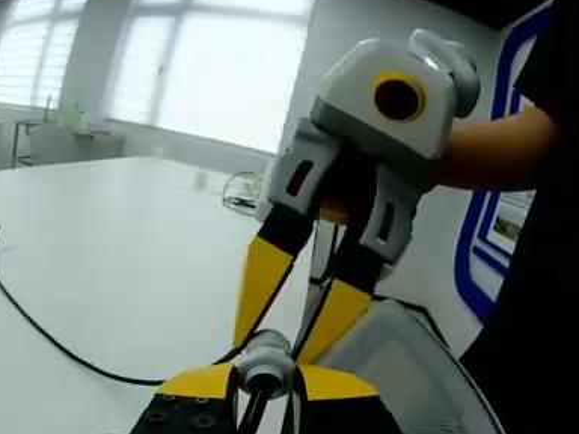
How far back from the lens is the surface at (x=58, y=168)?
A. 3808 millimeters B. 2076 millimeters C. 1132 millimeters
C.
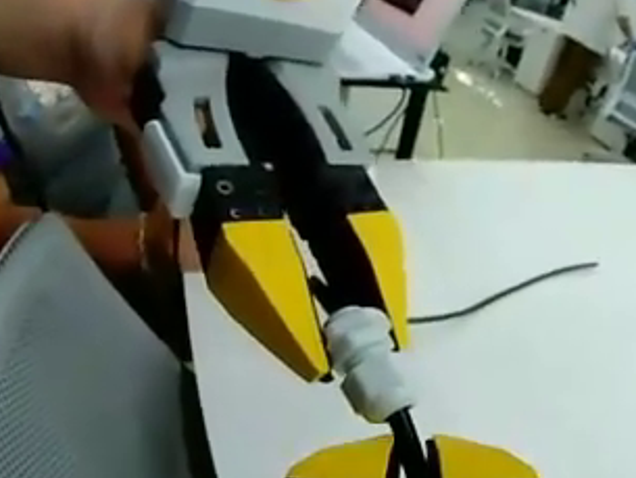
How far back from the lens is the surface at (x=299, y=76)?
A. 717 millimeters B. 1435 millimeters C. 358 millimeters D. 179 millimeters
D.
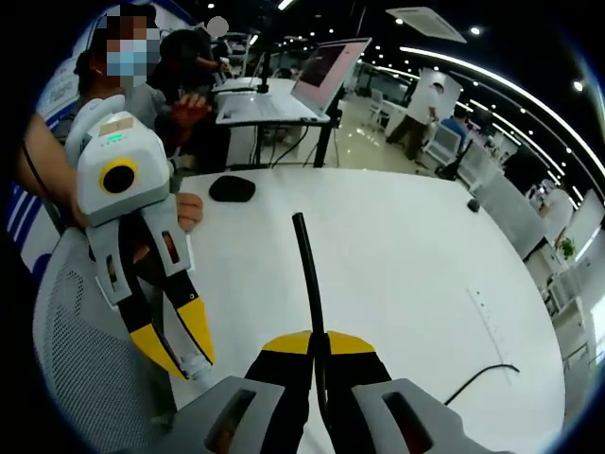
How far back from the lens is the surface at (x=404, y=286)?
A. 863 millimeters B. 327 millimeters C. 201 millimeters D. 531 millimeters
B.
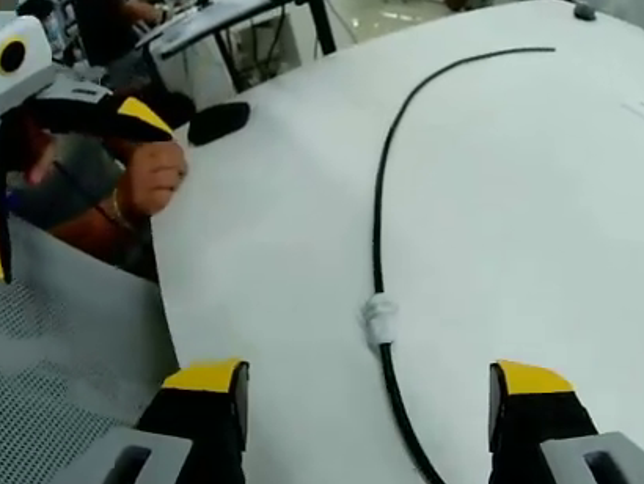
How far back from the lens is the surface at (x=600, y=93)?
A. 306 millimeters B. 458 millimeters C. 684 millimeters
A.
